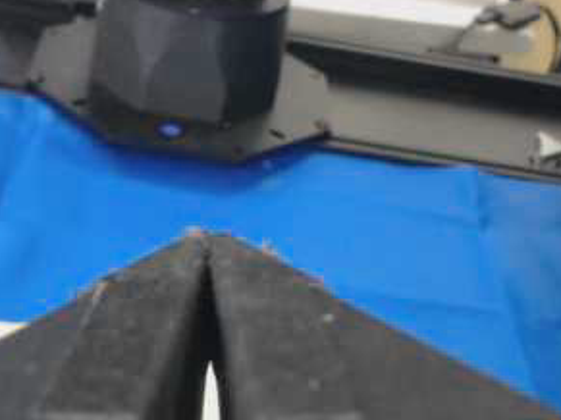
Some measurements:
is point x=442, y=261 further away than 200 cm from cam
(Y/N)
N
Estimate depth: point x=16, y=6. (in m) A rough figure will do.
0.89 m
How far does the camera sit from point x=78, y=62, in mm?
800 mm
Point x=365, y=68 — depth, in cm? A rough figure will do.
91 cm
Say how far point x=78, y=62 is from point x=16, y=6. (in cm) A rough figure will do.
12 cm
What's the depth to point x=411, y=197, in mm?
764 mm
